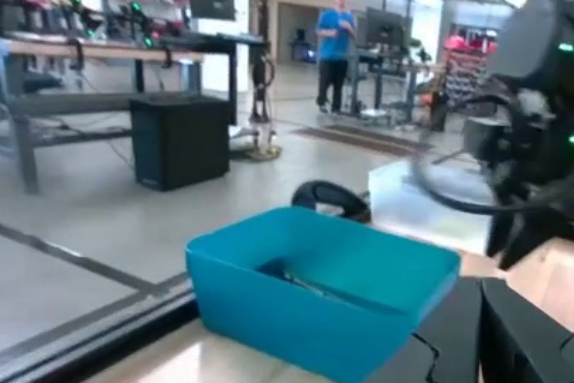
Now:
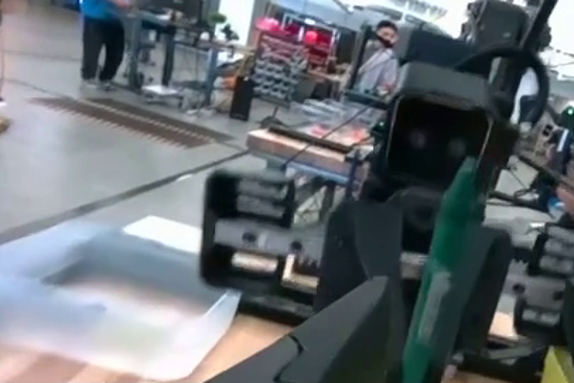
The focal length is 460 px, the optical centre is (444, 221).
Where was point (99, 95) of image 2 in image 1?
[331, 123]
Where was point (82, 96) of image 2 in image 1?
[320, 125]
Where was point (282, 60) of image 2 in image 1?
[468, 72]
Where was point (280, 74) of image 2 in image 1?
[467, 86]
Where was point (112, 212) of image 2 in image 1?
hidden
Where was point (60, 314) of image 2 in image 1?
[417, 208]
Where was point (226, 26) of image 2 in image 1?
[421, 49]
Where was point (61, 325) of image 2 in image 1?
[418, 216]
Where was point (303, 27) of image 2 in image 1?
[485, 39]
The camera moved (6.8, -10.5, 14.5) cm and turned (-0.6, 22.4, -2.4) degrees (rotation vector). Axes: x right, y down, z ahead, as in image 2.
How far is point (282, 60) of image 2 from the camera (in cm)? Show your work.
Match in image 1: (468, 72)
Lens distortion: small
With the camera's turn undone = (468, 72) rotated by (0.6, -22.4, 2.4) degrees = (289, 55)
Disparity in x = 289 − 282 = 7 px, too small to triangulate
Depth ≈ 462.6 cm
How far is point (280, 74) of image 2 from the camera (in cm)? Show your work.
Match in image 1: (467, 86)
Lens distortion: small
With the camera's turn undone = (467, 86) rotated by (0.6, -22.4, 2.4) degrees = (287, 70)
Disparity in x = 287 − 280 = 7 px, too small to triangulate
Depth ≈ 465.6 cm
